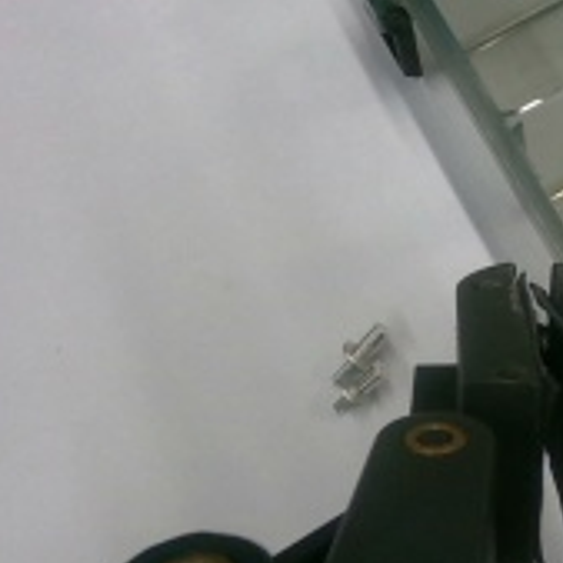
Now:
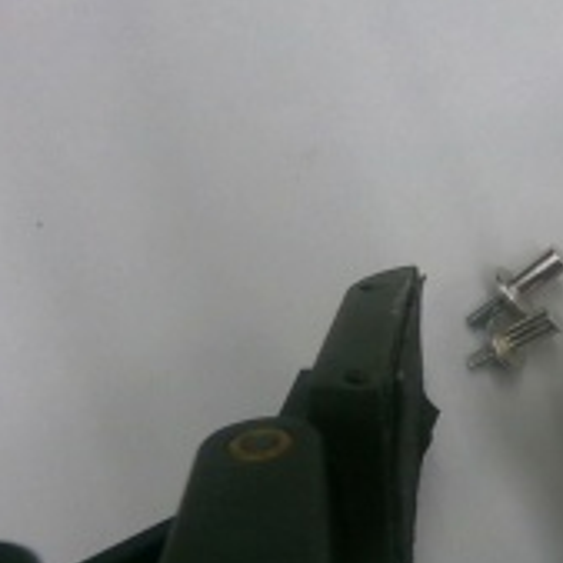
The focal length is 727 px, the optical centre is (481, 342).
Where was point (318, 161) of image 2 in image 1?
[232, 287]
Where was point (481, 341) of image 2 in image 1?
[342, 393]
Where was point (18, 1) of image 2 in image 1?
[43, 209]
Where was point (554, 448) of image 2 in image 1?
hidden
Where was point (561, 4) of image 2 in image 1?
[382, 169]
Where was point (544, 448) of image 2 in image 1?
hidden
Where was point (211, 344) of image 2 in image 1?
[167, 415]
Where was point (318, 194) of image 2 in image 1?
[233, 309]
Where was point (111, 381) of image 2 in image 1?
[103, 447]
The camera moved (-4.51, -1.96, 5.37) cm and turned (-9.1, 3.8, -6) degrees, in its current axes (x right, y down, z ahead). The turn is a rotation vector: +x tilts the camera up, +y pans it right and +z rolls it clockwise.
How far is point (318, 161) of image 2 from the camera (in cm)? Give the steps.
In image 1: (232, 287)
Lens distortion: small
Without the rotation = (232, 287) rotated by (9.1, -3.8, 6) degrees = (183, 135)
Shift in x = 183 - 318 = -135 px
Pixels from centre = 183 - 481 = -298 px
Depth = (focal length * move right - pixels from centre * move ahead) / shift = (727 * (-4.51) - (-298) * 5.37) / (-135) = (-3278.77 - (-1600.26)) / (-135) = -1678.51 / (-135) = 12.4 cm
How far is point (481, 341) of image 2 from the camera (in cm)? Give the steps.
In image 1: (342, 393)
Lens distortion: small
Without the rotation = (342, 393) rotated by (9.1, -3.8, 6) degrees = (292, 260)
Shift in x = 292 - 481 = -189 px
Pixels from centre = 292 - 481 = -189 px
Depth = (focal length * move right - pixels from centre * move ahead) / shift = (727 * (-4.51) - (-189) * 5.37) / (-189) = (-3278.77 - (-1014.93)) / (-189) = -2263.84 / (-189) = 12.0 cm
